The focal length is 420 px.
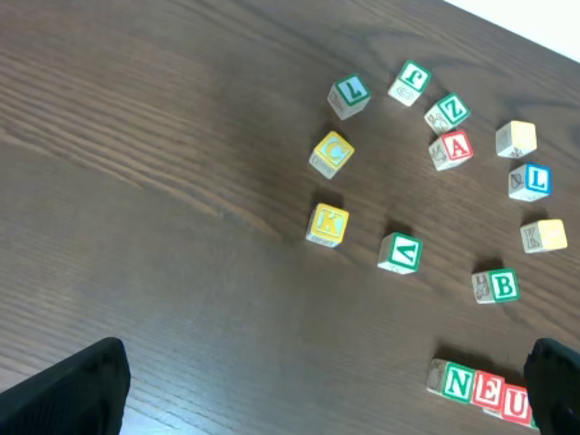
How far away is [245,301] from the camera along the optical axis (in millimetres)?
381

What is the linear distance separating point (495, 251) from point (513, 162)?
0.361 ft

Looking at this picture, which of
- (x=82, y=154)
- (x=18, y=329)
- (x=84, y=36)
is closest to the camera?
(x=18, y=329)

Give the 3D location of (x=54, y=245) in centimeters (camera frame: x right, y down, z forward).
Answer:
(-20.1, 2.4, 37.1)

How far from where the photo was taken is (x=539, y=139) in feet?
1.53

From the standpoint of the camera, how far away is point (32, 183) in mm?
380

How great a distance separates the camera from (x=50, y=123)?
0.39 metres

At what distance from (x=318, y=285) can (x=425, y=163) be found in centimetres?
17.6

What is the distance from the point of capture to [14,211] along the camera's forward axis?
0.37 meters

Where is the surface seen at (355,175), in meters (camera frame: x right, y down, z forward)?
(0.068, -0.043, 0.423)

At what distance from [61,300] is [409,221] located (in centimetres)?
32.6

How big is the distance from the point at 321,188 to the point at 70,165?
0.23 m

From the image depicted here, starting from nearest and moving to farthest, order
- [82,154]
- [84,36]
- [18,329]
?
[18,329]
[82,154]
[84,36]

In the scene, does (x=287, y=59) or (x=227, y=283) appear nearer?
(x=227, y=283)

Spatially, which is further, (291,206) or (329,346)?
(291,206)

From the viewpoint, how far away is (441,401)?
15.08 inches

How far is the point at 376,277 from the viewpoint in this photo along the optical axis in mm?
402

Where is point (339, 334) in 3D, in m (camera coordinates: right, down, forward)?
(0.047, 0.110, 0.385)

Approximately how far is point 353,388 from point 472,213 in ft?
0.72

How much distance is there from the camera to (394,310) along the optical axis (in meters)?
0.40

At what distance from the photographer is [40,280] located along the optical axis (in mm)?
363

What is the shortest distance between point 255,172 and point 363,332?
0.18 m
